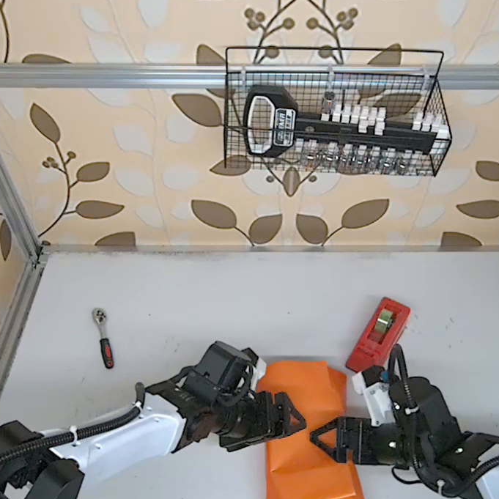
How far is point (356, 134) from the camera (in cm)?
83.9
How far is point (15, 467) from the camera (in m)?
0.49
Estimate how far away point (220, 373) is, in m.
0.70
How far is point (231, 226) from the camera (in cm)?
121.7
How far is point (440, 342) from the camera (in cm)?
106.8
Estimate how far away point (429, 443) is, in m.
0.69
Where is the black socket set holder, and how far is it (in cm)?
(273, 126), 85.7 cm
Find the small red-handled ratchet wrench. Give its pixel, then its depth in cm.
(99, 315), 109.7 cm
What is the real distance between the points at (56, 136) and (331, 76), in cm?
53.5
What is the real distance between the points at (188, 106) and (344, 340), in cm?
52.9
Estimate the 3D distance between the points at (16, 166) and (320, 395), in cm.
76.0
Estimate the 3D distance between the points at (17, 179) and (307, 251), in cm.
64.3
